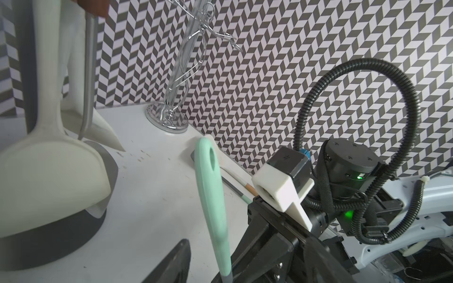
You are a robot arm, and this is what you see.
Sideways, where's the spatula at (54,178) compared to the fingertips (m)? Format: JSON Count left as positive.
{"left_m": 0.200}
